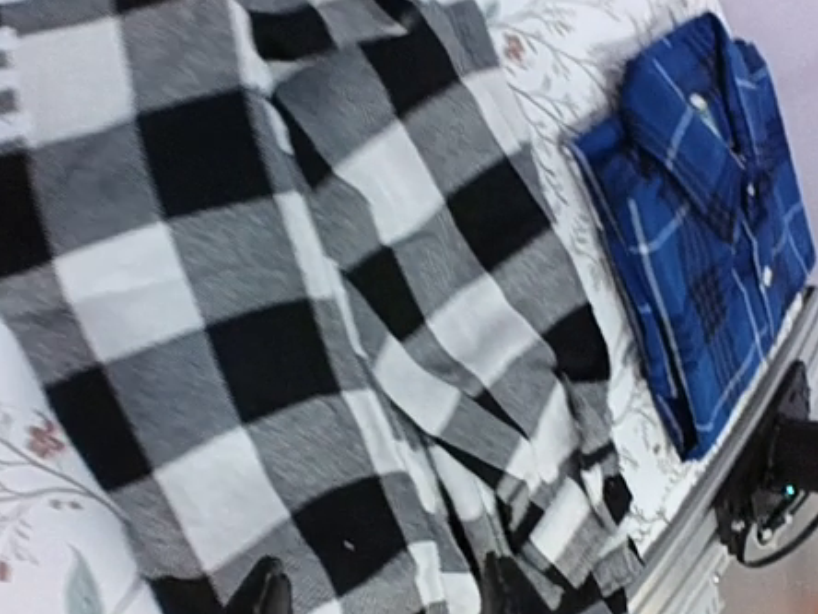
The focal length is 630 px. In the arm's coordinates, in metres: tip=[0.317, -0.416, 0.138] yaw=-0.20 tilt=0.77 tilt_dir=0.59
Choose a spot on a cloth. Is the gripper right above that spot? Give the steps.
Cloth: pixel (691, 176)
Where the gripper would land: (187, 451)
Offset right in the image ≈ 0.281 m
Offset up in the image ≈ 0.121 m
Image right, in the arm's axes = (cos(yaw), sin(yaw)) = (cos(-0.20), sin(-0.20)) = (0.980, -0.199)
Image up, in the arm's axes = (-sin(yaw), cos(yaw)) = (0.199, 0.980)
Move = offset right · image right + offset up · image up = 0.281 · (0.980, -0.199) + 0.121 · (0.199, 0.980) = (0.299, 0.063) m
New position = tip + move = (0.317, -0.416) + (0.299, 0.063) = (0.616, -0.353) m
Length of the move = √(0.299² + 0.063²) = 0.306 m
Lined up (within 0.02 m)? 0.306 ≥ 0.02, so no
